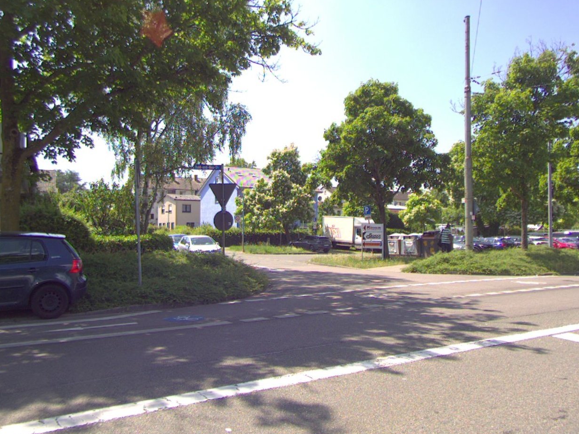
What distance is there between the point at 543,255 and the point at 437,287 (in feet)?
38.5

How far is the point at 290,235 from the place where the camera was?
51.5 meters

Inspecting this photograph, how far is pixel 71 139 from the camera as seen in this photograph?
13144 millimetres

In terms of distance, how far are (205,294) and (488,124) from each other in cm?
1634

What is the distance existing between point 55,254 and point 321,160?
62.8 ft

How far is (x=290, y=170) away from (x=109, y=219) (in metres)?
23.2

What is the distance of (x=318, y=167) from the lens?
27.2m

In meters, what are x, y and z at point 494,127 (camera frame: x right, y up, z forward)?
(9.74, 4.09, 23.10)

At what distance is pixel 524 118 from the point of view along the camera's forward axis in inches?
908

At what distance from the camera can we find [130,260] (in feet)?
37.6

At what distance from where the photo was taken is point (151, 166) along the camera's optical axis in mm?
16256

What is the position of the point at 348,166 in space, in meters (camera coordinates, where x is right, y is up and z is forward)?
(3.05, 2.58, 24.89)

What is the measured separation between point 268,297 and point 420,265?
11.1 metres

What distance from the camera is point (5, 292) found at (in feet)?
25.0

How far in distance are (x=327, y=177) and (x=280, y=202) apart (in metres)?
13.8

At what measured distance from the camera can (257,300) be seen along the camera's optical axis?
9830 mm

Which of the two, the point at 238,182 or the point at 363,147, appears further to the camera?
the point at 238,182

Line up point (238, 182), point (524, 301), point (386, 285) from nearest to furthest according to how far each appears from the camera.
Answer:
1. point (524, 301)
2. point (386, 285)
3. point (238, 182)

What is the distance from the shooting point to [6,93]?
10.3 metres

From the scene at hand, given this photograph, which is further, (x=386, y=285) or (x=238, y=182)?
(x=238, y=182)

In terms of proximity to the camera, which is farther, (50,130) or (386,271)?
(386,271)

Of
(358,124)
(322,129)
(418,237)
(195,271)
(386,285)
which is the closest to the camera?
(195,271)

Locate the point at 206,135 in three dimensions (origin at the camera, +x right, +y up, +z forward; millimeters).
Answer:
(-3528, 3332, 19547)
